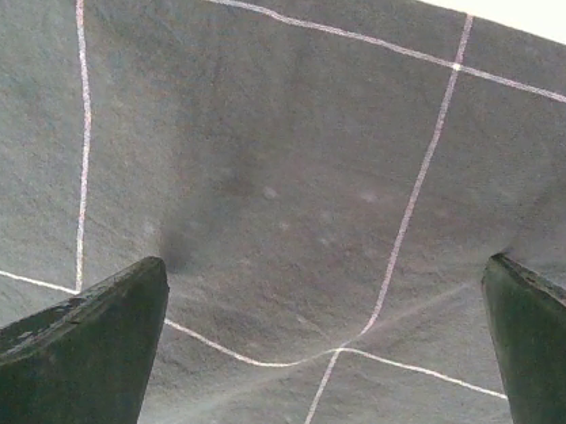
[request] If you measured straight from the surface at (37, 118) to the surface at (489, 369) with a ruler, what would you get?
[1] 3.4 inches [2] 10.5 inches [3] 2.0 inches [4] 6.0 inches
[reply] 4
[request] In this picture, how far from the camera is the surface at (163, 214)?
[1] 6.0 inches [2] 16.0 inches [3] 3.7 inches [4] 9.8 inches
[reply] 1
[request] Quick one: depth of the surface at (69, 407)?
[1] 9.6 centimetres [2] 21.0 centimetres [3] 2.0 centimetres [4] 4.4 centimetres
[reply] 1
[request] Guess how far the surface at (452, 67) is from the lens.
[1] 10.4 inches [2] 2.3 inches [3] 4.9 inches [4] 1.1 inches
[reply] 3
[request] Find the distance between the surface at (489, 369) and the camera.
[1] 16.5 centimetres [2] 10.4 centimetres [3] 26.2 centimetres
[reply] 1
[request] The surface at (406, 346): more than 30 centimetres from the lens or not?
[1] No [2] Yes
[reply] 1
